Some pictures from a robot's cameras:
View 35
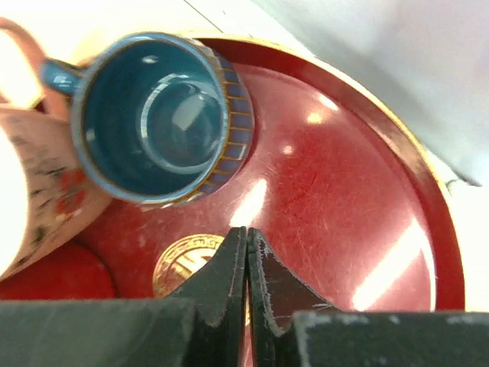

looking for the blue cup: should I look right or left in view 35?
left

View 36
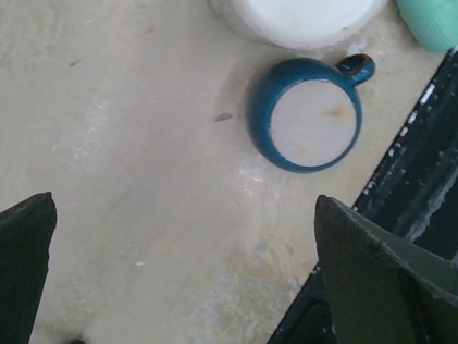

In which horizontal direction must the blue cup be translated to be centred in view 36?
left

